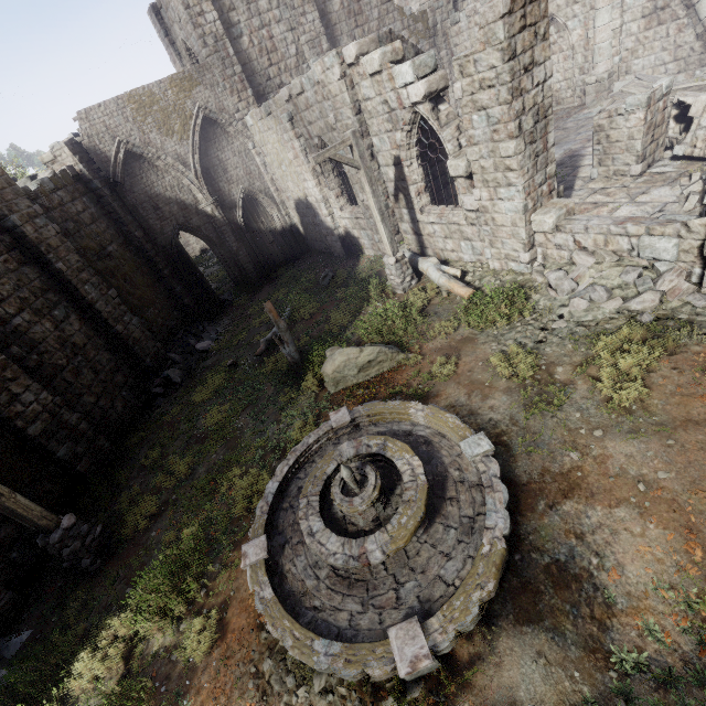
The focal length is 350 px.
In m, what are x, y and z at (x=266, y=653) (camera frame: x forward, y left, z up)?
(4.90, 1.20, -4.17)

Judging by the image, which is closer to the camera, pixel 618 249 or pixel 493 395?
pixel 493 395

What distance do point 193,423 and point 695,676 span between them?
11.1m

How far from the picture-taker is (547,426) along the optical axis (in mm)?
5688

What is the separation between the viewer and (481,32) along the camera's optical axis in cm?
675

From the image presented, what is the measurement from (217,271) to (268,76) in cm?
1349

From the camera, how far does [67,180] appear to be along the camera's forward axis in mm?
13867

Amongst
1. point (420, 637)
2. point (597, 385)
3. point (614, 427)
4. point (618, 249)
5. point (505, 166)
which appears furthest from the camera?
point (505, 166)

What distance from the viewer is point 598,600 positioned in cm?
392

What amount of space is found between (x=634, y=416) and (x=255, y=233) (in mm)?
19492

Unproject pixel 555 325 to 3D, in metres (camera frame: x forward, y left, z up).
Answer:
(7.32, -4.20, 0.56)

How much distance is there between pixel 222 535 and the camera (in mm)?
6855

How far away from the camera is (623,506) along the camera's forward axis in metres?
4.47

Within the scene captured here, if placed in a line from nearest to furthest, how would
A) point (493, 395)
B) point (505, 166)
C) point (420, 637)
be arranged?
1. point (420, 637)
2. point (493, 395)
3. point (505, 166)

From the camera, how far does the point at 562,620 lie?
154 inches

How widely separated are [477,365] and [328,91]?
32.4 feet

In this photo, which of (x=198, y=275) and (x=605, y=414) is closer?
(x=605, y=414)

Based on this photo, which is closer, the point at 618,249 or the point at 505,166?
the point at 618,249

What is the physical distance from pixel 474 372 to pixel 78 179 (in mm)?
17237

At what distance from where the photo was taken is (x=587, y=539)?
4.37m

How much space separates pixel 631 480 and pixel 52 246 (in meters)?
16.3

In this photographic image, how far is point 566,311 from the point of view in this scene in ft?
24.3

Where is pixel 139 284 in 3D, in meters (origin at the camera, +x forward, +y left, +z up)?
(15.77, 9.54, 3.08)
